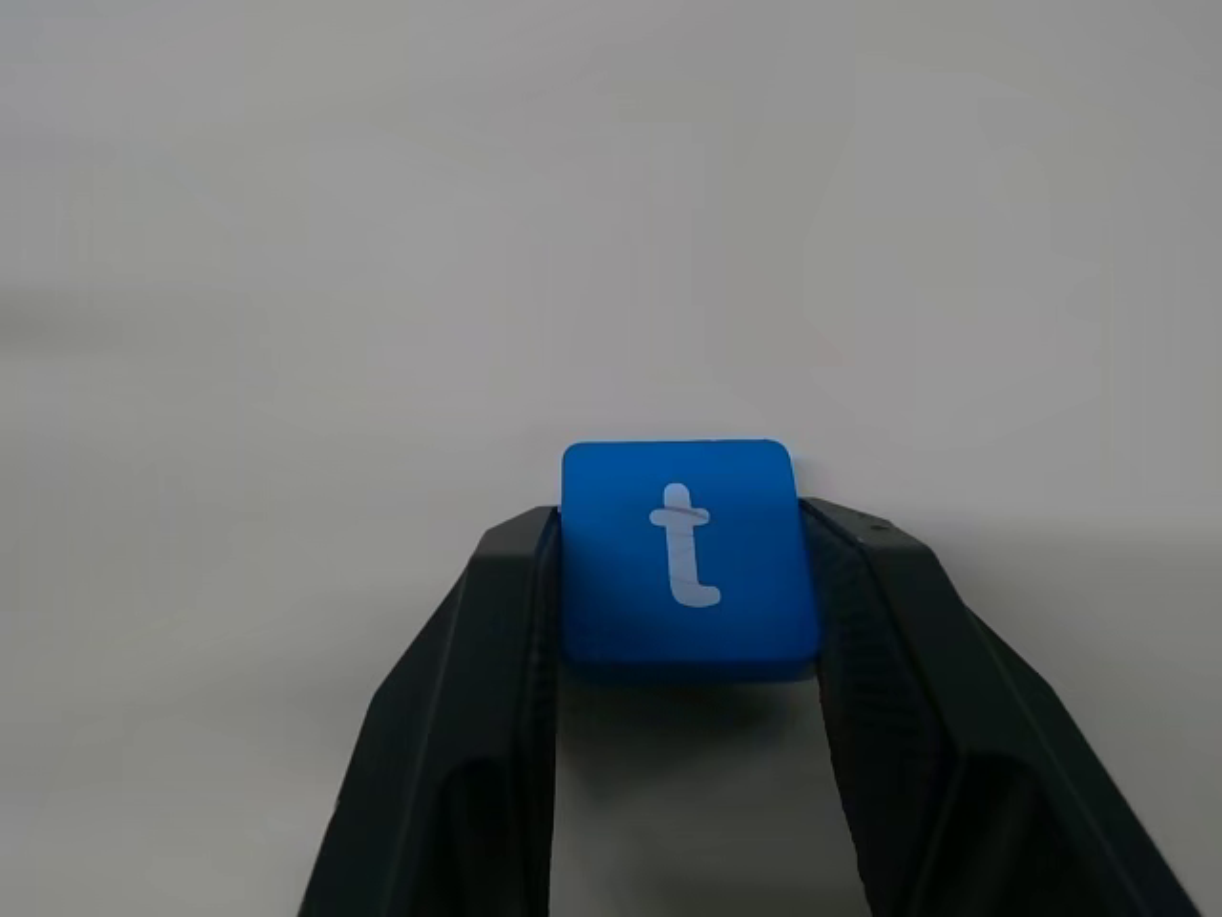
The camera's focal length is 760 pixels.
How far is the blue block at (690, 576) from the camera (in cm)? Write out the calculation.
True span ≈ 3.1 cm
Edges: (690, 442), (690, 679)
Span in pixels = 679 − 442 = 237 px
Distance = focal length × true span ÷ span in pixels = 760 × 3.1 ÷ 237 = 9.9 cm
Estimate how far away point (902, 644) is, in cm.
6.5
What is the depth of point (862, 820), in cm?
7.3
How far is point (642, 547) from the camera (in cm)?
9.4
